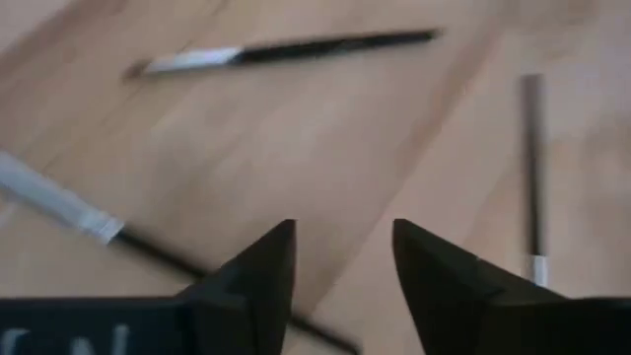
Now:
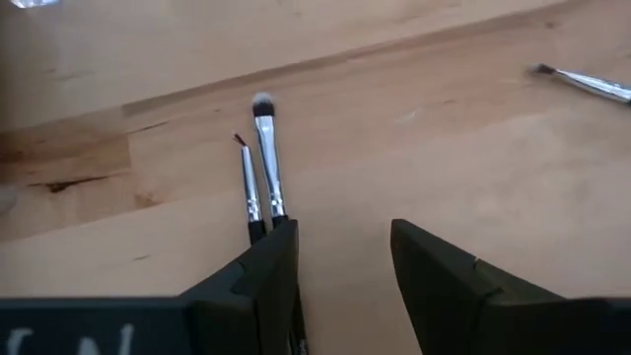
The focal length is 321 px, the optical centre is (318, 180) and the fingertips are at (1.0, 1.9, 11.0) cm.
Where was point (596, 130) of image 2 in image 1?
[223, 105]
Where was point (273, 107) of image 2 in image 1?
out of view
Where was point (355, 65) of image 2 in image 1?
out of view
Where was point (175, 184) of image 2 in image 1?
out of view
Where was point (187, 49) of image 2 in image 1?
out of view
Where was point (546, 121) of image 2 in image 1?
[177, 119]
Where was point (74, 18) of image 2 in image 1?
out of view
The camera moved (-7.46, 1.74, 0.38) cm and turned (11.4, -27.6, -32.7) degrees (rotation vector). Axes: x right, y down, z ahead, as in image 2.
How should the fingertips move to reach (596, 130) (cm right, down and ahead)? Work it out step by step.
In image 1: (223, 105)
Lens distortion: small
Without the rotation = (223, 105) rotated by (-11.4, 27.6, 32.7) degrees = (410, 173)
Disparity in x = 410 - 596 = -186 px
Pixels from centre = 410 - 318 = 92 px
Depth = (focal length * move right - pixels from centre * move ahead) / disparity = (321 * (-7.46) - 92 * 0.38) / (-186) = (-2394.66 - 34.96) / (-186) = -2429.62 / (-186) = 13.1 cm
Right of the camera ~ 11.6 cm
Down from the camera ~ -2.0 cm
From the fingertips = (right, down, depth) - fingertips = (11.6, -2.0, 13.1) - (1.0, 1.9, 11.0) = (10.6, -3.9, 2.1) cm
Between the fingers? no
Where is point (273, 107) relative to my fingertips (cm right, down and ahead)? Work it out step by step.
In image 1: out of view, so can't triangulate
Estimated depth ~ 13.3 cm
Right of the camera = (x - centre x) * depth / focal length = (273 - 318) * 13.3 / 321 = -1.9 cm
Down from the camera = (y - centre y) * depth / focal length = (107 - 180) * 13.3 / 321 = -3.0 cm
From the fingertips = (right, down, depth) - fingertips = (-1.9, -3.0, 13.3) - (1.0, 1.9, 11.0) = (-2.9, -4.9, 2.3) cm
Between the fingers? no
